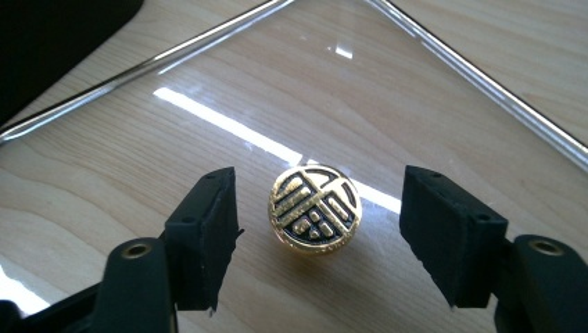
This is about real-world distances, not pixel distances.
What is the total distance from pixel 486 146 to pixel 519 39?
8.6 centimetres

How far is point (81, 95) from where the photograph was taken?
160mm

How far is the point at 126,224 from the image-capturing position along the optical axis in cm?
13.1

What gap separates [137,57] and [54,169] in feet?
0.247

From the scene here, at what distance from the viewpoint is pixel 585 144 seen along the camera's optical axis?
152 millimetres

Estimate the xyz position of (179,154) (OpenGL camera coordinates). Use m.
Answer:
(-0.055, 0.006, -0.146)

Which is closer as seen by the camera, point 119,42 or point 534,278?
point 534,278

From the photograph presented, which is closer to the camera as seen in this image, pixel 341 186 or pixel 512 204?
pixel 341 186

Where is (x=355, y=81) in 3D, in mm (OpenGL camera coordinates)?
(35, 47, -168)

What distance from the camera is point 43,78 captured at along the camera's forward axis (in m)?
0.157

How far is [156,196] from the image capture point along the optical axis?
13.6cm

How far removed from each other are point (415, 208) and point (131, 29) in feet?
0.623

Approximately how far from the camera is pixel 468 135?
153 mm

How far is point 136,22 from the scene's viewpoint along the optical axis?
185 mm

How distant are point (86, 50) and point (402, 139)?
0.182m

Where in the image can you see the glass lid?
[208, 118]

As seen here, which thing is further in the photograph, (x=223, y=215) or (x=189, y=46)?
(x=189, y=46)

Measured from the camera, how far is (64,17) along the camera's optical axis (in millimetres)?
153
